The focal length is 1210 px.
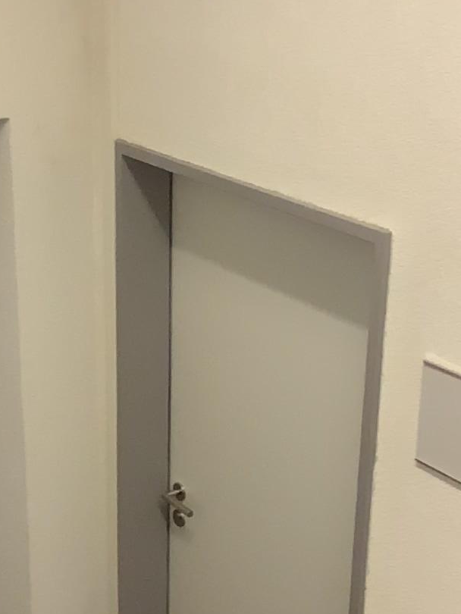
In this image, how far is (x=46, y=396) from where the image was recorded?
3144mm

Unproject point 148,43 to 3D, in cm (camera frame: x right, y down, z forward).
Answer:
(-19, -61, 281)

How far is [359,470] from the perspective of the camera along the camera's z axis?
8.83 feet

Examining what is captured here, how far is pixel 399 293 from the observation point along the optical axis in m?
2.33

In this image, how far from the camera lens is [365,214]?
2354 mm

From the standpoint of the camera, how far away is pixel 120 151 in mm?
3080

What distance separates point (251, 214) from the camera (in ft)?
9.42

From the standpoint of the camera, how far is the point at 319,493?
2868 mm

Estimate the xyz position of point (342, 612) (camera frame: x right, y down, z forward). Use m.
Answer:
(0.26, 0.72, 2.83)

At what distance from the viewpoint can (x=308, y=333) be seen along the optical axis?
2.77 metres

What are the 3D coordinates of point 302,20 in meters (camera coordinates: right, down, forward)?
(0.14, -0.56, 2.39)

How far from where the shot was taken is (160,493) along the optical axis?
345cm
